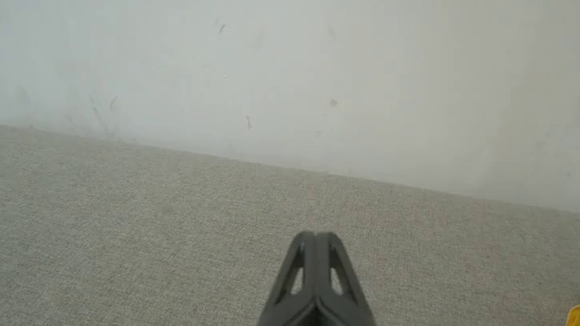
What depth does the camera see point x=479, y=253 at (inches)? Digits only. 12.6
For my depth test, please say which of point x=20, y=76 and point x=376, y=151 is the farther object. point x=20, y=76
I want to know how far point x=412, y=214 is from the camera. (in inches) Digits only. 14.7
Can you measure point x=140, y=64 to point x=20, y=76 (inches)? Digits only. 9.4
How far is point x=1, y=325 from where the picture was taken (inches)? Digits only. 9.7
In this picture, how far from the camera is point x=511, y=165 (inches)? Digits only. 19.5
